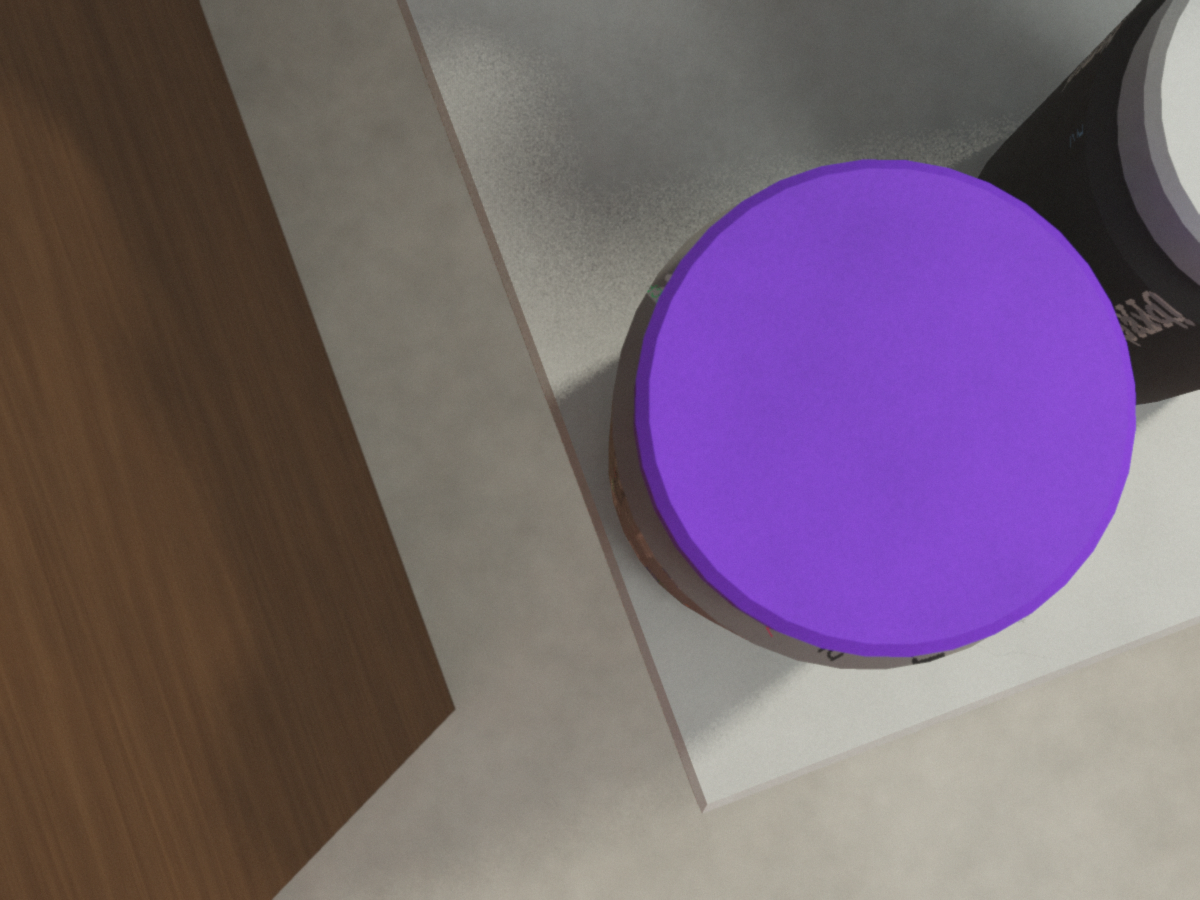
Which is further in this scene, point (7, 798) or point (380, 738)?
point (380, 738)

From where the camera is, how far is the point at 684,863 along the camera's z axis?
111.1 centimetres

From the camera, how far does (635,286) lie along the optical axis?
1.052 ft

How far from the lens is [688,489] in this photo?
199 millimetres

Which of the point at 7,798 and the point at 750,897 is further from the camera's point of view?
the point at 750,897

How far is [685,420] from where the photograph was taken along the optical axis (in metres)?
0.20

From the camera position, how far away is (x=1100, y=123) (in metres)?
0.23

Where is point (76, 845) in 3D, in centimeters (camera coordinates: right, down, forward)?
(-13.8, 10.4, 35.3)

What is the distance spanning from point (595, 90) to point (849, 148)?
0.06 meters

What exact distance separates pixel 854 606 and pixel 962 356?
0.134 ft

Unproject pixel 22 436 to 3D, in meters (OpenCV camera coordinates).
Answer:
(-0.180, -0.004, 0.419)

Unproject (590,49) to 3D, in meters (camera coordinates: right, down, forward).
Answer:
(-0.002, -0.097, 0.325)

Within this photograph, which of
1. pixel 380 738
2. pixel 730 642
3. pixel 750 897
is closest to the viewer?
pixel 730 642

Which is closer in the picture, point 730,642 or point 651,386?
point 651,386

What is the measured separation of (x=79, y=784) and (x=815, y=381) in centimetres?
26.2

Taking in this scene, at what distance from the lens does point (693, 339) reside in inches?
7.92

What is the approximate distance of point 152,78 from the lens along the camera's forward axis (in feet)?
2.74

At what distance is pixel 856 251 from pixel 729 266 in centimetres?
1.9

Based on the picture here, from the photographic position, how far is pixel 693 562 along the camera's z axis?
7.89 inches

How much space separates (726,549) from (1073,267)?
0.07 metres

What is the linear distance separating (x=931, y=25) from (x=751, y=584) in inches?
7.35

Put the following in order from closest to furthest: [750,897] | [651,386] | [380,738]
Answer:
[651,386] < [380,738] < [750,897]

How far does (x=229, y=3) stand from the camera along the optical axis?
1.17 metres
